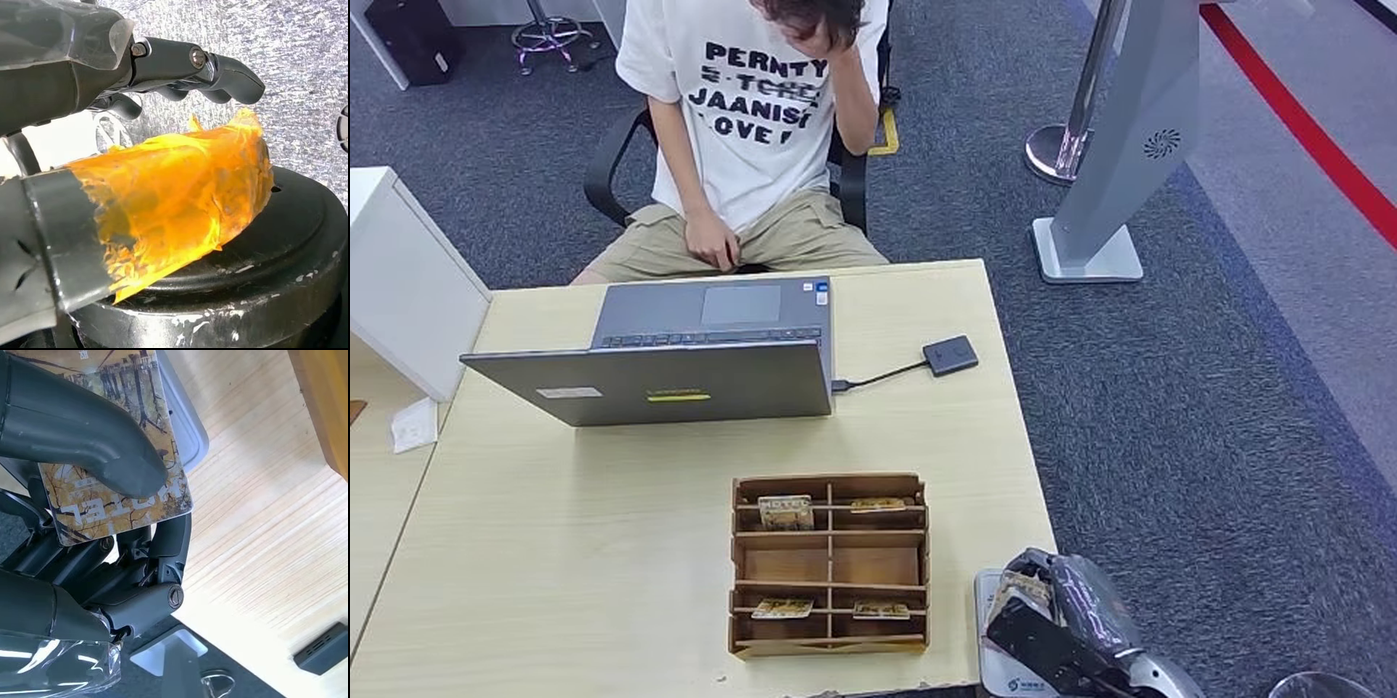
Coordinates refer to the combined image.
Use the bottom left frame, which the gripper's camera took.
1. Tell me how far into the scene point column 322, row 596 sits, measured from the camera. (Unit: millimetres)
310 millimetres.
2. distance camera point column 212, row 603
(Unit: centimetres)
27.3 centimetres.
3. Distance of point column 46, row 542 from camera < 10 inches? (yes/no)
Yes.
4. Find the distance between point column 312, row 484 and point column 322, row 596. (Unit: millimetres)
137 millimetres.
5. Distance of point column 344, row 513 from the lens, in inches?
9.9 inches.
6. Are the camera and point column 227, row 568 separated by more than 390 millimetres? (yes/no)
No.
